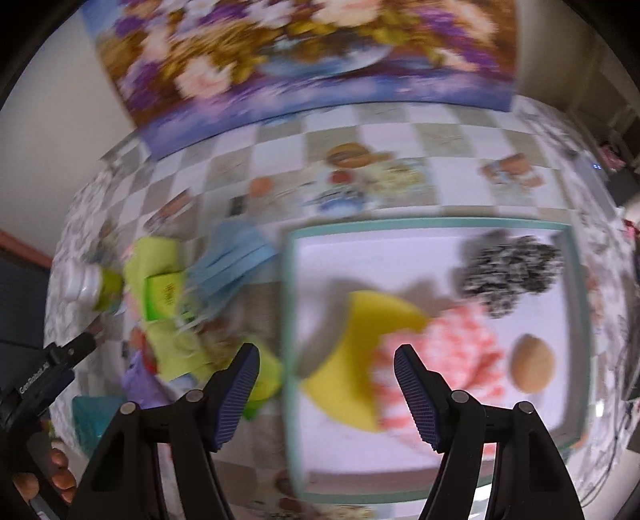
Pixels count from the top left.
Operator: Does the surface at (237, 289) appear closer to the camera than the surface at (377, 367) in this picture? Write 1 for yes and 0 for no.
Robot: 0
Operator: Does the surface at (117, 323) appear closer to the camera than the surface at (287, 357) in this picture? Write 1 for yes and 0 for no.
Robot: 0
Operator: Does the surface at (381, 225) appear closer to the camera than the surface at (410, 105) in this picture? Write 1 for yes and 0 for no.
Robot: 1
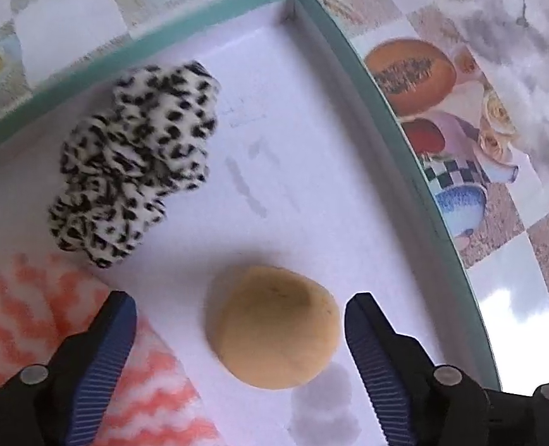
Operator: Does the surface at (256, 177) appear closer to the camera than the surface at (150, 135) in this picture? Write 1 for yes and 0 for no.
Robot: 0
Operator: Does the surface at (240, 43) appear closer to the camera than the surface at (128, 162) in this picture? Write 1 for yes and 0 for no.
Robot: 0
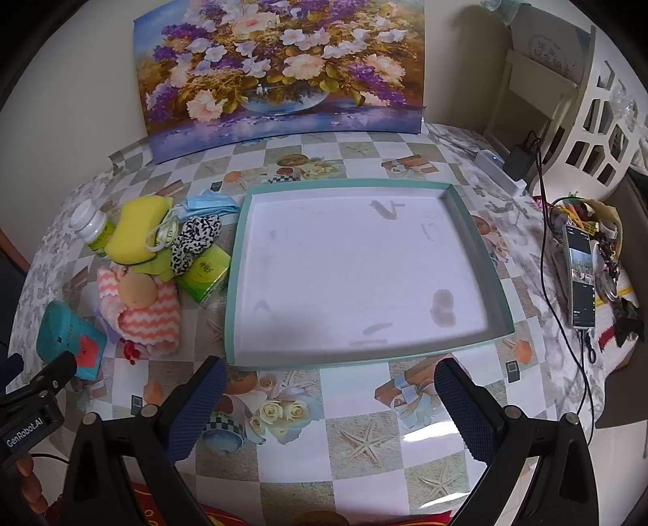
Operator: Does the surface at (374, 212) appear closer to the camera than the surface at (176, 183) in this picture? Write 1 for yes and 0 for no.
Robot: 1
Operator: Does the surface at (323, 288) appear closer to the camera than the surface at (278, 471) in this picture? Write 1 for yes and 0 for no.
Robot: 0
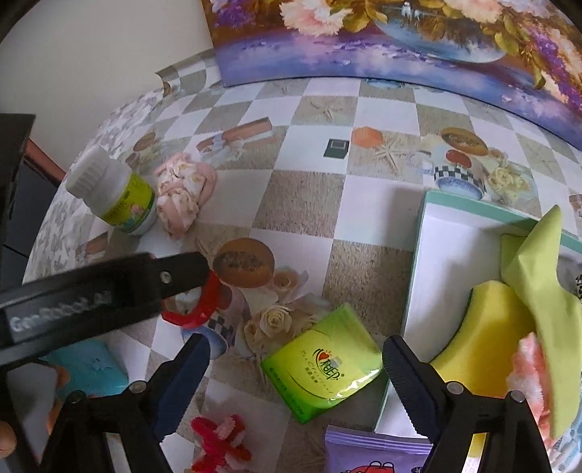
Operator: Does the surface at (498, 183) appear closer to the camera than the surface at (364, 465) in this picture? Write 1 for yes and 0 for no.
Robot: 0
Operator: Does the surface at (245, 97) appear closer to the camera than the surface at (469, 173) in this picture? Write 1 for yes and 0 for no.
Robot: 0
